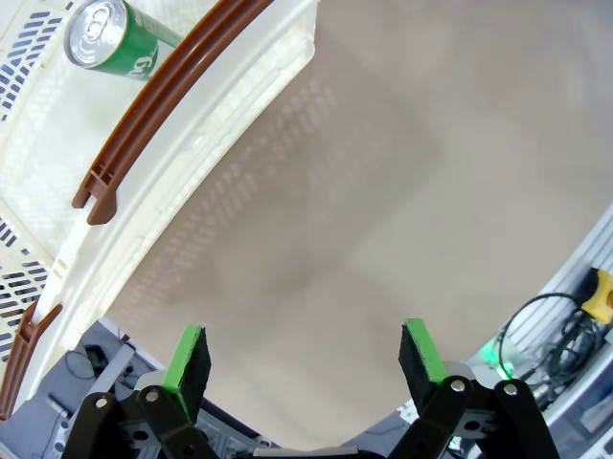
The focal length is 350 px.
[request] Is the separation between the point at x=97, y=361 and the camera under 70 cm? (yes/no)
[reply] no
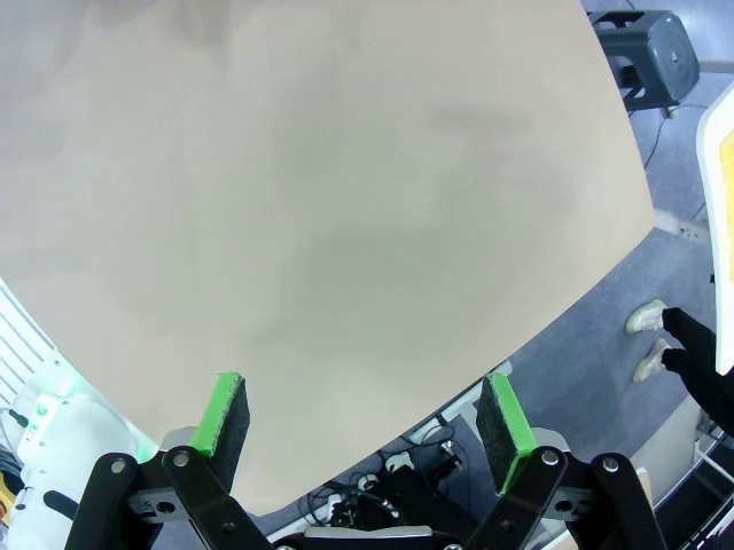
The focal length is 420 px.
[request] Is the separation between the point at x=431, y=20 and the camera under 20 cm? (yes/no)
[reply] no
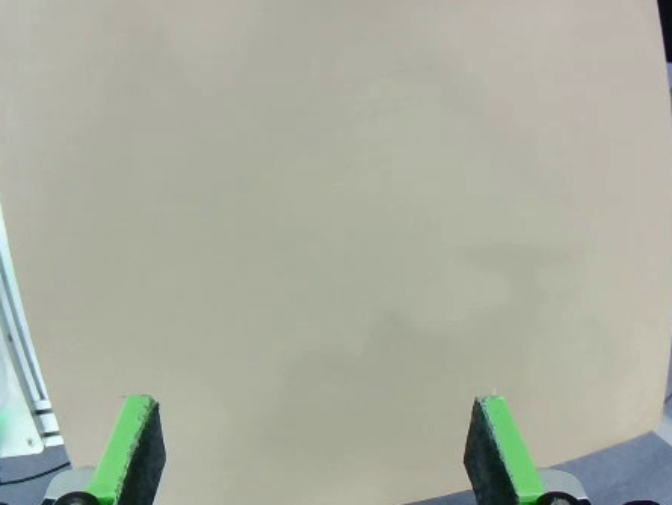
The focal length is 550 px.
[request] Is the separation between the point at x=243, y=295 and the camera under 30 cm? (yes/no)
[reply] no
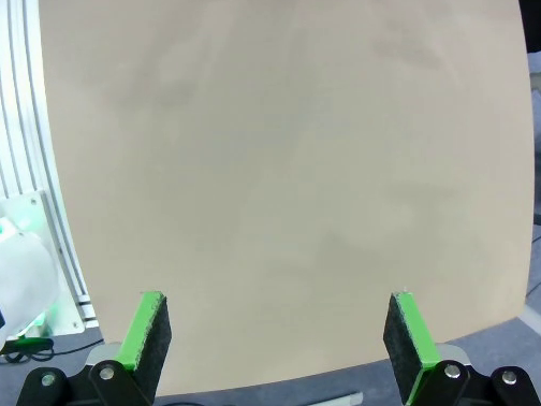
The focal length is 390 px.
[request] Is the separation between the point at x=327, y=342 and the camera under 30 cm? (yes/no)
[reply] no
